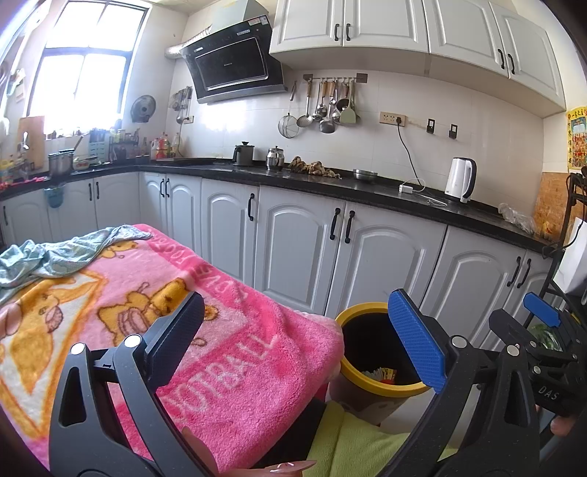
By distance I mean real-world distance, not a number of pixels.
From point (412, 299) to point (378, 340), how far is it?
36.3cm

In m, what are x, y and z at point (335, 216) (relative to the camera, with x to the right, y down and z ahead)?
(0.160, -0.066, 0.849)

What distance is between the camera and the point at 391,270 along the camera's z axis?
80.5cm

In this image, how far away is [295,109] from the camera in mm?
1374

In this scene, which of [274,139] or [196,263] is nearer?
[196,263]

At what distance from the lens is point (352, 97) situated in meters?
1.177

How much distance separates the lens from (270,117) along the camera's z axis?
1.465m

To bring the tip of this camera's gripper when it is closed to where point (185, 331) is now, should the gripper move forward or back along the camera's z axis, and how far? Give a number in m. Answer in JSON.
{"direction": "back", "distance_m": 0.046}

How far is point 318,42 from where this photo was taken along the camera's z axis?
35.08 inches

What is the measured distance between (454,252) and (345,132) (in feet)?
3.136

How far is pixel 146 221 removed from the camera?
1.556m

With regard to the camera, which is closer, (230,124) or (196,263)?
(196,263)

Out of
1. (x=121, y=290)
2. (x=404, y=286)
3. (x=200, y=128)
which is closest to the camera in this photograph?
(x=121, y=290)

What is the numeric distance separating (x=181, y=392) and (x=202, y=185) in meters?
1.117

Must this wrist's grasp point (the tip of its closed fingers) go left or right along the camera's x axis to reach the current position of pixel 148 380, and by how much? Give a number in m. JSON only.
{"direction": "left", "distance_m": 0.050}

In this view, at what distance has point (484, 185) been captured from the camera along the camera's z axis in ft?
3.120

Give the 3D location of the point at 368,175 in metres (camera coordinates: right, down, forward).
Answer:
(0.405, -0.311, 1.141)

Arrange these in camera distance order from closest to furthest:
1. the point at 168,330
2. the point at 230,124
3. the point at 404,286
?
the point at 168,330, the point at 404,286, the point at 230,124

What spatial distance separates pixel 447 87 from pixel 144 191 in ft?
7.341

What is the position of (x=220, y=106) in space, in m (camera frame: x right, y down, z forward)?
(-0.627, -1.085, 1.650)

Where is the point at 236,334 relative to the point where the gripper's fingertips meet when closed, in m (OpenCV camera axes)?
(-0.091, 0.125, 0.197)

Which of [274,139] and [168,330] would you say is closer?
[168,330]

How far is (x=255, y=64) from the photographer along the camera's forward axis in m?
1.218

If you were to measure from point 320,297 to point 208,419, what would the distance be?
0.840 m

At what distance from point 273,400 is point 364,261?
2.301ft

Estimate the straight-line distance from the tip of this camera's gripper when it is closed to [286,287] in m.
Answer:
0.953

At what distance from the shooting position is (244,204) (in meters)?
1.045
